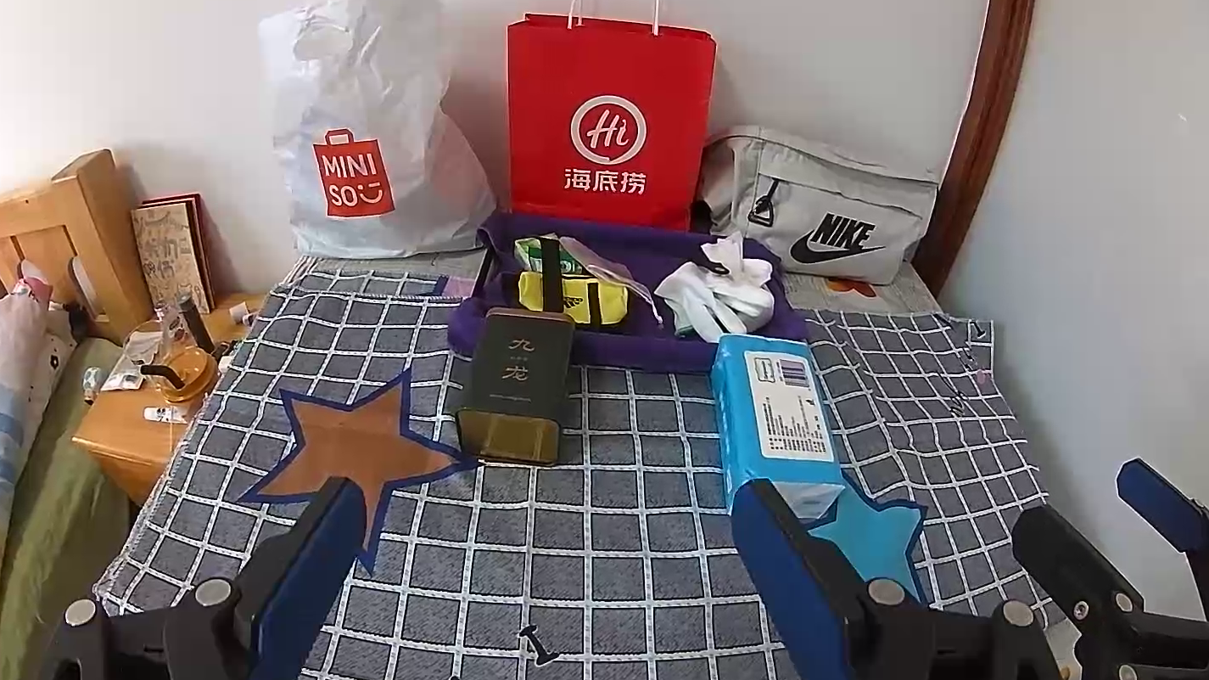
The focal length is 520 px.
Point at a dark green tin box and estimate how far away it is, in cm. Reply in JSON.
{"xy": [517, 384], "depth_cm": 39.7}
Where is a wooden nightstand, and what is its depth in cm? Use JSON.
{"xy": [134, 426], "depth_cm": 60.1}
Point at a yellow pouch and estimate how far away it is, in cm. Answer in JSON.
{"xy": [571, 299], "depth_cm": 52.2}
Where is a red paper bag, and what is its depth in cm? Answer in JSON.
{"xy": [611, 120], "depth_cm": 54.6}
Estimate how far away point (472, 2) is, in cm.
55.3
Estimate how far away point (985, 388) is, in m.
0.488
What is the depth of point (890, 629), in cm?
6.0
